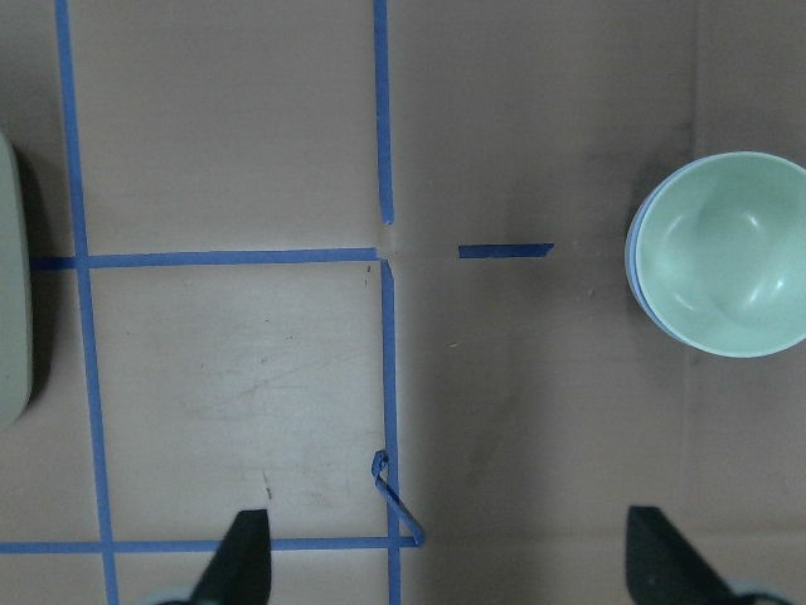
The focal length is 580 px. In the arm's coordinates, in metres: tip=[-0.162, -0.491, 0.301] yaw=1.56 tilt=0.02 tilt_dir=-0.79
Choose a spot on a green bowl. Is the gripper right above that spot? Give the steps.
Green bowl: pixel (720, 242)
Where the gripper would land: (426, 332)
Gap right in the image ≈ 0.224 m
Gap up in the image ≈ 0.069 m
Image right, in the arm's axes = (cos(yaw), sin(yaw)) = (cos(1.56), sin(1.56)) = (0.011, 1.000)
Image up, in the arm's axes = (-sin(yaw), cos(yaw)) = (-1.000, 0.011)
Move = gap right × image right + gap up × image up = 0.224 × (0.011, 1.000) + 0.069 × (-1.000, 0.011) = (-0.067, 0.225) m
New position = tip + move = (-0.162, -0.491) + (-0.067, 0.225) = (-0.229, -0.266) m
Distance to move = √((-0.067)² + 0.225²) = 0.235 m
Lined up (within 0.02 m)? 0.235 ≥ 0.02, so no
